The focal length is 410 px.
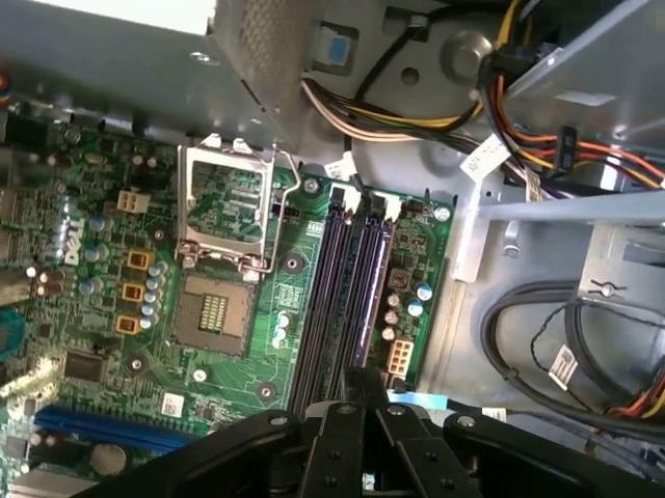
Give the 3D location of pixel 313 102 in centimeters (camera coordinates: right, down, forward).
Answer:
(-1.0, -7.6, 20.6)

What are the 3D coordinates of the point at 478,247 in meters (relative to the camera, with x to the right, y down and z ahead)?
(0.081, -0.004, 0.228)

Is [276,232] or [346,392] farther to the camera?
[276,232]

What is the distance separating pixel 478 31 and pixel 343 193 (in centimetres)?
12.0

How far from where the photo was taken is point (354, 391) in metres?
0.13

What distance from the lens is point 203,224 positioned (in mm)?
224

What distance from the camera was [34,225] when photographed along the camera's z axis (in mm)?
225

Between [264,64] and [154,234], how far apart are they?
135 millimetres

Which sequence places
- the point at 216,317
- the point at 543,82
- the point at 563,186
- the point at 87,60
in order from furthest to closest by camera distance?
the point at 216,317, the point at 563,186, the point at 543,82, the point at 87,60

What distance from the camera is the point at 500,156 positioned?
0.628 feet

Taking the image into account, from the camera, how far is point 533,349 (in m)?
0.24

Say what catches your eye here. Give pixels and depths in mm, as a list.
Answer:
- processor socket (213, 311): 227 mm
- ram (370, 292): 212 mm

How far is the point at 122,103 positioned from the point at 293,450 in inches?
6.28

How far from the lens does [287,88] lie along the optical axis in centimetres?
16.9

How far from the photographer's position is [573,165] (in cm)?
19.4

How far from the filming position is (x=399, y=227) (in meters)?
0.22

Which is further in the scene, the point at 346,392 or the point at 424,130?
the point at 424,130

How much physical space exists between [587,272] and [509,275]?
5.9cm
